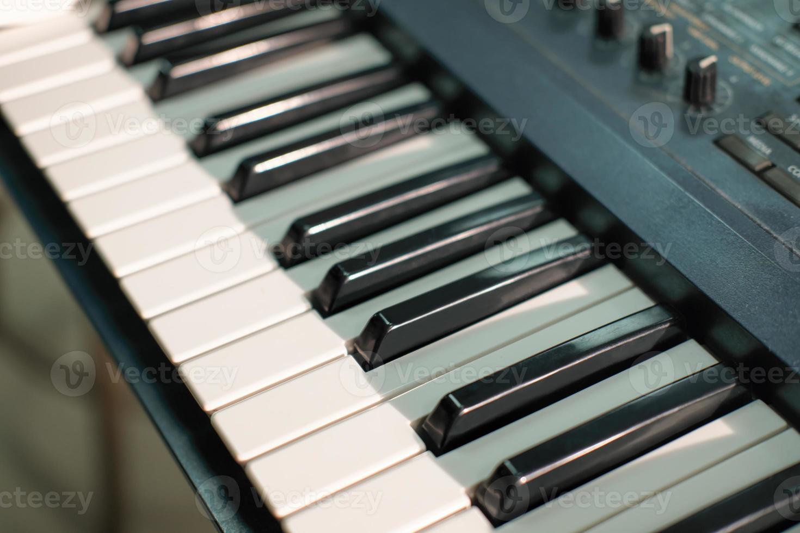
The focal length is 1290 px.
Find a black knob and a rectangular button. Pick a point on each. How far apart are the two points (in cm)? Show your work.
Black knob: at (701, 81), depth ≈ 40.0 cm
Rectangular button: at (744, 153), depth ≈ 39.0 cm
Gap across the image ≈ 2.6 cm
Depth gap = 40.0 - 39.0 = 1.0 cm
Straight-line distance = sqrt(gap across the image^2 + depth gap^2) = sqrt(2.6^2 + 1.0^2) = 2.8 cm
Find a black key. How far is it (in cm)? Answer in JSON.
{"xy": [607, 444], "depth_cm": 35.2}
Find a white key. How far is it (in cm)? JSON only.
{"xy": [397, 376], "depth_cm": 37.7}
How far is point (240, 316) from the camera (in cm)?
39.5
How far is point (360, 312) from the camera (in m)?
0.395
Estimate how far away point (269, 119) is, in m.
0.455
